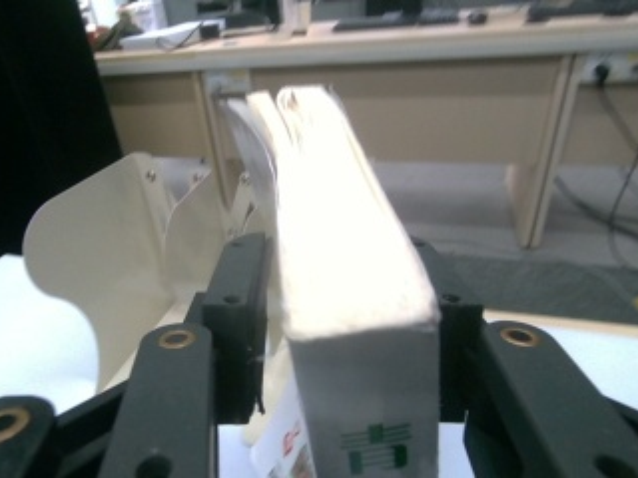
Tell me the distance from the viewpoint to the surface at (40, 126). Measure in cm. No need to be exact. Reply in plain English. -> The surface at (40, 126) lies at roughly 134 centimeters from the camera.
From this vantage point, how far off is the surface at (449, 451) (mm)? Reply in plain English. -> Measured from the camera, the surface at (449, 451) is 308 millimeters away.
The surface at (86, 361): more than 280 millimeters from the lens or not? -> Yes.
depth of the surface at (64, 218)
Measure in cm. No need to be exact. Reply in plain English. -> The surface at (64, 218) has a depth from the camera of 31 centimeters.
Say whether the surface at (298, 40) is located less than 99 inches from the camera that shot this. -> Yes.
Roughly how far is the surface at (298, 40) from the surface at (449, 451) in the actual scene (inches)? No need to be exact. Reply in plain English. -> Between the surface at (298, 40) and the surface at (449, 451), the distance is 56 inches.
